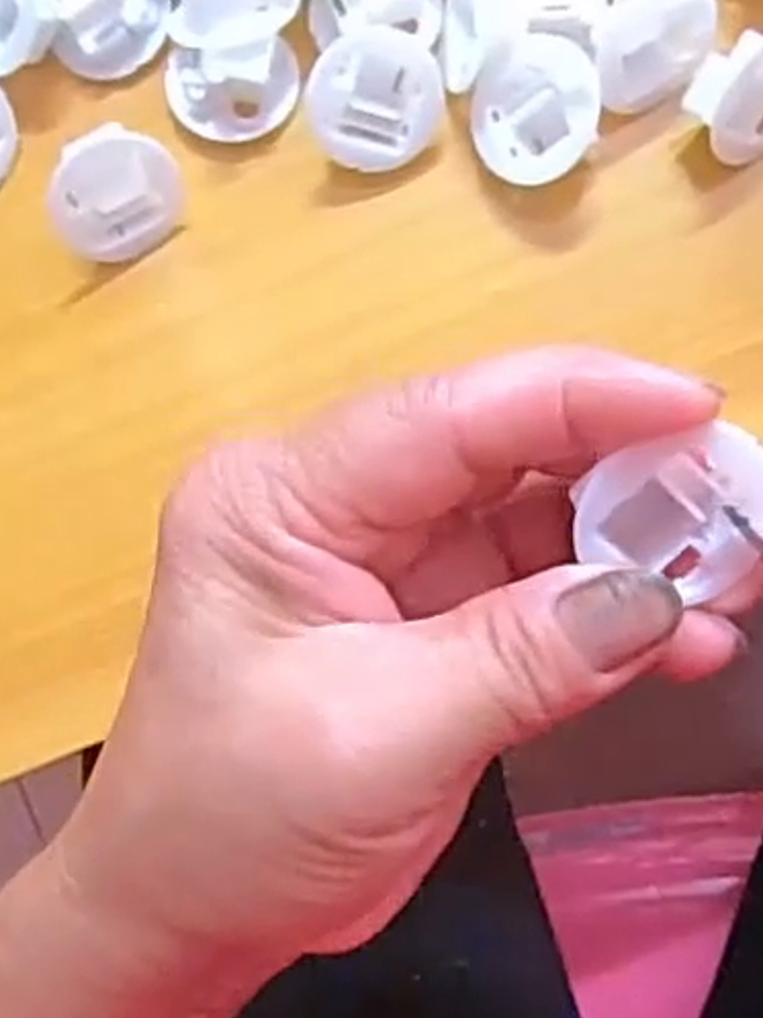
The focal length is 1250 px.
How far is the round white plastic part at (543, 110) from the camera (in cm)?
29.9
